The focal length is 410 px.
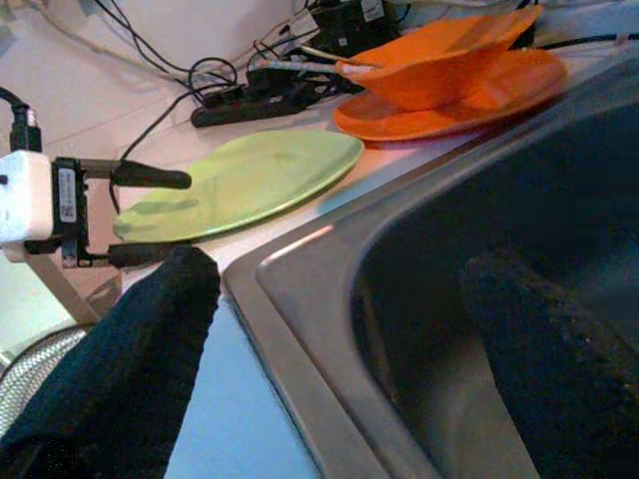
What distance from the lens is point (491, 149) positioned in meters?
0.304

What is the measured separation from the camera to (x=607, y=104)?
31.3cm

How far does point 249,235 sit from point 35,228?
13.0 centimetres

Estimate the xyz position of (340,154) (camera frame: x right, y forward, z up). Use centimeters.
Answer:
(1.9, 35.1, 7.2)

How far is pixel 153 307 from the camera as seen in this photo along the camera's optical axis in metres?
0.071

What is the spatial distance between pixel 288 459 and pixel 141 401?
0.324 ft

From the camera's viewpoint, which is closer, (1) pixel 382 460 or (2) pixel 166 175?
(1) pixel 382 460

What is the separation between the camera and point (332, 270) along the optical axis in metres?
0.232

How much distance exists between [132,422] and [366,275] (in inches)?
7.33

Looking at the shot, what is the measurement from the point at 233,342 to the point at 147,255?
133mm

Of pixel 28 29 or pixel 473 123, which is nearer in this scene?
pixel 473 123

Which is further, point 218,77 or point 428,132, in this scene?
point 218,77

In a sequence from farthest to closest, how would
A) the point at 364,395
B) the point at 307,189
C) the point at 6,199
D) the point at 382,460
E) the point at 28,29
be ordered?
the point at 28,29, the point at 307,189, the point at 6,199, the point at 364,395, the point at 382,460

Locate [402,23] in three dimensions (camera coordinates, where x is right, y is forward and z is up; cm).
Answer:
(14.2, 67.8, 36.4)

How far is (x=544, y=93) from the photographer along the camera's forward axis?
32.4cm

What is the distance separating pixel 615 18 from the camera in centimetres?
40.9

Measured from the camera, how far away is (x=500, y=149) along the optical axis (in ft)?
0.989

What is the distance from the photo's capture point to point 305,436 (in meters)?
0.146

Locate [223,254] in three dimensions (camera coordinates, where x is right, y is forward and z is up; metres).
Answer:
(-0.069, 0.285, -0.013)

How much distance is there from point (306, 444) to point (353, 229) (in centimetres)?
14.6

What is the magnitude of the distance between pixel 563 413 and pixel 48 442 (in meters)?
0.076

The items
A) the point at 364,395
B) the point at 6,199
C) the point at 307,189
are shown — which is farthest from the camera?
the point at 307,189

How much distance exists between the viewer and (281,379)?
171 mm
